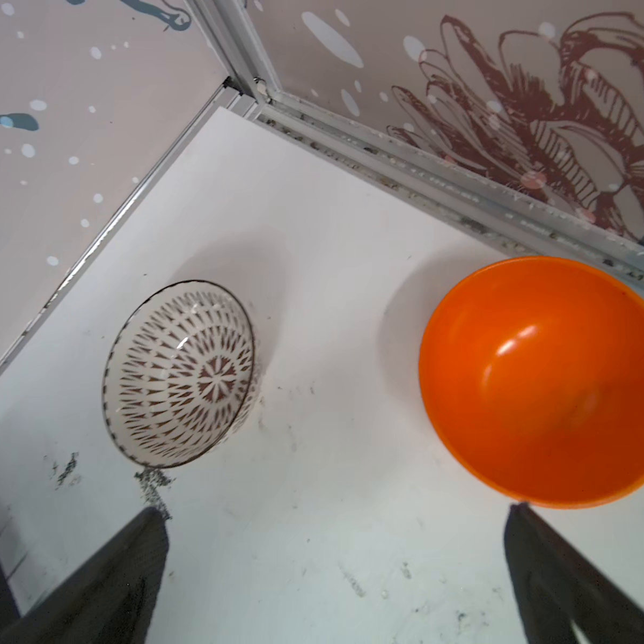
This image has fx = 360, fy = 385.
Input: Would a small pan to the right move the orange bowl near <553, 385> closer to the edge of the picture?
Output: no
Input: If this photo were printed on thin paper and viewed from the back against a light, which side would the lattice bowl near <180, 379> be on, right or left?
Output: right
